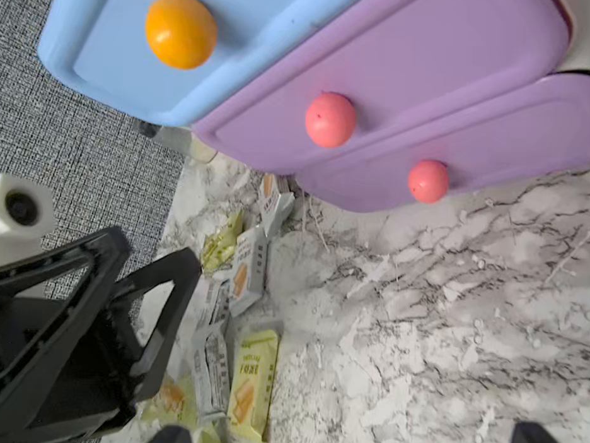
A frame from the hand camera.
Prompt: Does the yellow packet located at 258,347 have to move farther from or closer to the camera to get to the pink-red knob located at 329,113?
Response: closer

Prompt: Is the pink-red knob too wide to fit between the fingers when they open to 0.04 metres? Answer yes or no.
Response: no

Prompt: In relation to the purple drawer located at 455,35, is the pink-red knob right or left in the image?
Response: left

Prompt: Seen from the wrist camera, is moving the purple drawer located at 455,35 toward the yellow packet a move to the right or to the left?
Response: left

Prompt: Taking the pink-red knob as the starting point, is the yellow packet up or down in the frame?
Response: down

Prompt: The purple drawer located at 455,35 won't move. To reach it, does the pink-red knob go up or down in the image?
Response: up

Prompt: Answer farther or closer: relative to the camera, which way must the purple drawer located at 455,35 move to reach the yellow packet?
Response: farther

